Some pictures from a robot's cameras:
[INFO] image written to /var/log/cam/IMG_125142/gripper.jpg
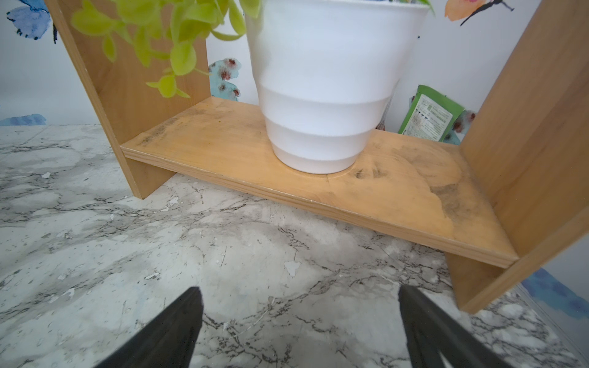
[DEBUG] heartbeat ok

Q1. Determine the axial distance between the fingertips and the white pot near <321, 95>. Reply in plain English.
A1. Roughly 7.9 cm ahead of the tips.

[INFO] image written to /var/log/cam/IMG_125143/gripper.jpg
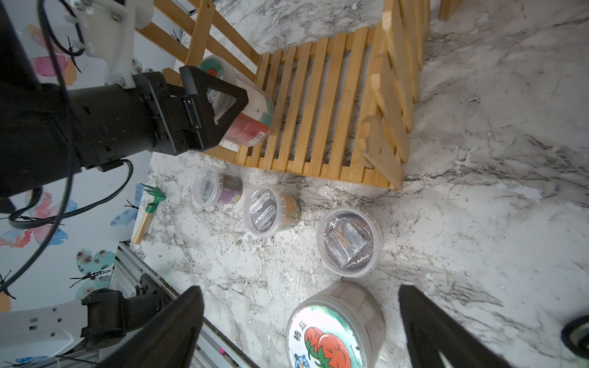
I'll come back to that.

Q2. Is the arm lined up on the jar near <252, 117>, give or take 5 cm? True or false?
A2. false

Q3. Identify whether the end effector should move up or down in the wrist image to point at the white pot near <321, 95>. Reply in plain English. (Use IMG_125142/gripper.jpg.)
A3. That's a move up.

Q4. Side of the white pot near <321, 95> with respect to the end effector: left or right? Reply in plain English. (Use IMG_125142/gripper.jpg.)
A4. Right, I think.

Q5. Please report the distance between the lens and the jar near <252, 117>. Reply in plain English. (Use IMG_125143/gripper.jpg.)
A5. Around 26.8 cm.

